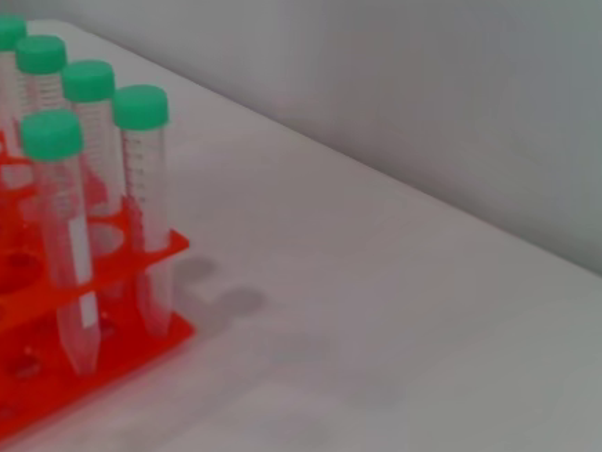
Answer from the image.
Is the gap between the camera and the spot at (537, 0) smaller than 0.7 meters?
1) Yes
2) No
1) Yes
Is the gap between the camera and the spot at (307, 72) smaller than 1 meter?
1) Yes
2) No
1) Yes
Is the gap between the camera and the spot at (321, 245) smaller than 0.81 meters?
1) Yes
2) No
1) Yes
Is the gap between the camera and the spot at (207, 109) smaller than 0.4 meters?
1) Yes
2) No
2) No
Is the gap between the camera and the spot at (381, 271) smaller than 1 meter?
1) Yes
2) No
1) Yes
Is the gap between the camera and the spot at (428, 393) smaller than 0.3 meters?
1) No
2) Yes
1) No
